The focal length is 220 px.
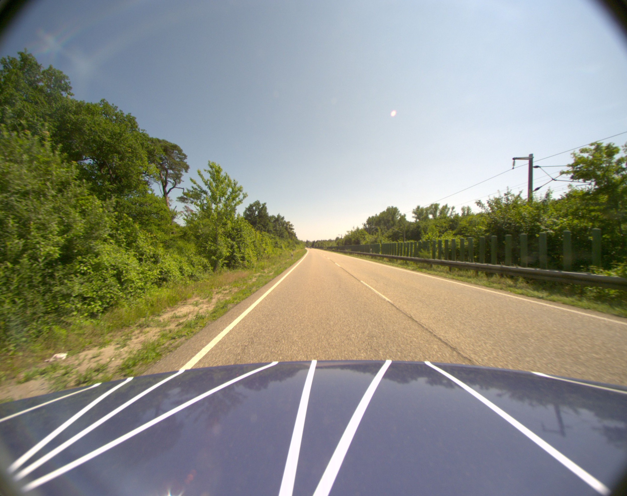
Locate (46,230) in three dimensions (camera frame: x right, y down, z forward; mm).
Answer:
(-5559, -419, 4566)

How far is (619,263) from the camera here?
775 centimetres

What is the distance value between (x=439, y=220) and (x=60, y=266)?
289 ft

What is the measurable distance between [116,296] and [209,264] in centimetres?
893

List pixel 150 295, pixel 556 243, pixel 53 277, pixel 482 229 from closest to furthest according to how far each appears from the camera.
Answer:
pixel 53 277 < pixel 150 295 < pixel 556 243 < pixel 482 229

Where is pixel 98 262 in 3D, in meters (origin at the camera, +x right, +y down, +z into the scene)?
(-5.39, 0.29, 5.48)

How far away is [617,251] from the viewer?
26.9 ft

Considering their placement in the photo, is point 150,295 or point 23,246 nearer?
point 23,246

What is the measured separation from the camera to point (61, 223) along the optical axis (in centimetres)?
501

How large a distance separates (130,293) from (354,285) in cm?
765

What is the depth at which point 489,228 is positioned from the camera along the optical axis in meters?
13.6

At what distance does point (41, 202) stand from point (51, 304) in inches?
90.1

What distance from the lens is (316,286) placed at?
31.5ft

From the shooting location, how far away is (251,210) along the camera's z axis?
216ft

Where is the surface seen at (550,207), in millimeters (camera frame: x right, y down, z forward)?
(12096, -2186, 11287)

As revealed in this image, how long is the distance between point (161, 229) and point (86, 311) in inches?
998

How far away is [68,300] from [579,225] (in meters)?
16.0

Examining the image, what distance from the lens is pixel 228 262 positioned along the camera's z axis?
652 inches

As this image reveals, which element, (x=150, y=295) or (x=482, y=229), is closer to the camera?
(x=150, y=295)

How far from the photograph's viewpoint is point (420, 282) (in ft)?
33.0

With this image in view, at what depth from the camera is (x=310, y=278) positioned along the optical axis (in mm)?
12191

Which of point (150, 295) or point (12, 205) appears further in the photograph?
point (150, 295)

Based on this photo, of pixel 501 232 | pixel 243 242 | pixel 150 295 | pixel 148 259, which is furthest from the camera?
pixel 243 242
